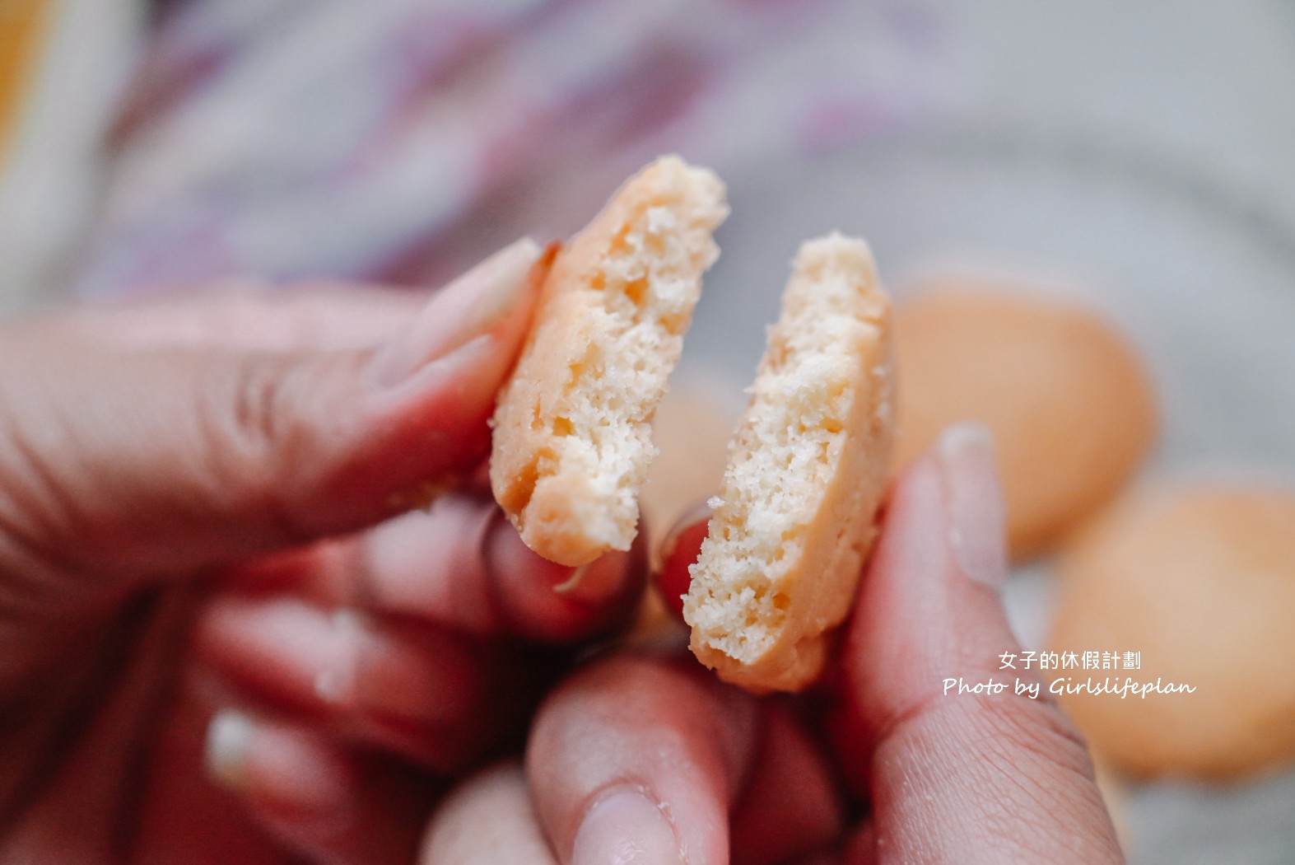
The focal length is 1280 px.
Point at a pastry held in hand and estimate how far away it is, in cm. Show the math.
Pixel: (800, 479)
Opposite edges: (750, 685), (854, 242)
Size in pixels = √((854 − 750)² + (685 − 242)²) = 455 px
Actual size ≈ 4.0 cm
Distance from the camera = focal length × actual size / size in pixels = 1280 × 4.0 / 455 = 11.3 cm
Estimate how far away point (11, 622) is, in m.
0.144
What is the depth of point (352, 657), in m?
0.147
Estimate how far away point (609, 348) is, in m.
0.110
